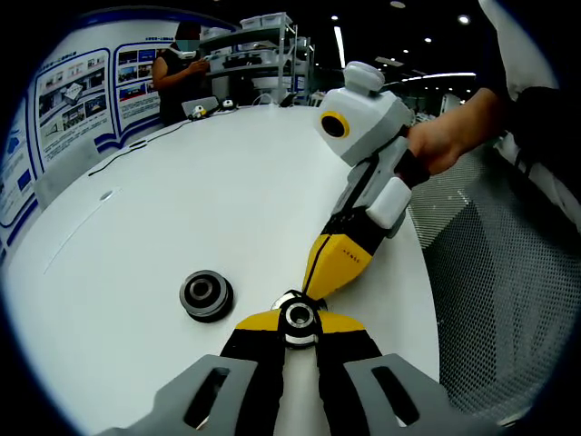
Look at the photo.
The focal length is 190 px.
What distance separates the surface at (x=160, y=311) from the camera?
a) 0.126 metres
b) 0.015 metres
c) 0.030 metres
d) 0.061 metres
a) 0.126 metres
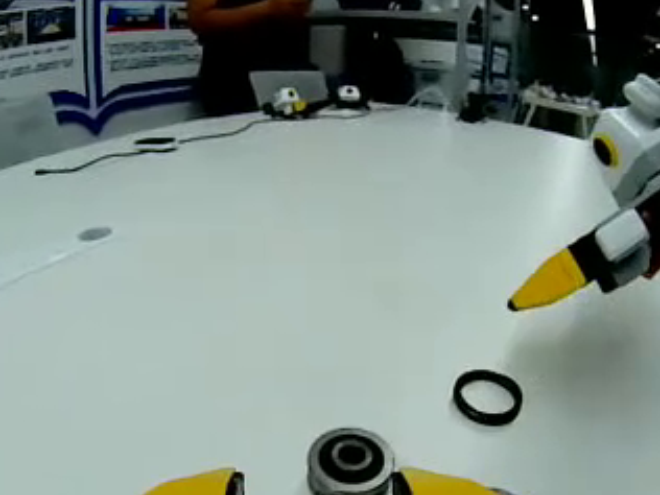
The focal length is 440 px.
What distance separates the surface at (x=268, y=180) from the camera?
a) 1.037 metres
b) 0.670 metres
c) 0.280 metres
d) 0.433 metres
b) 0.670 metres
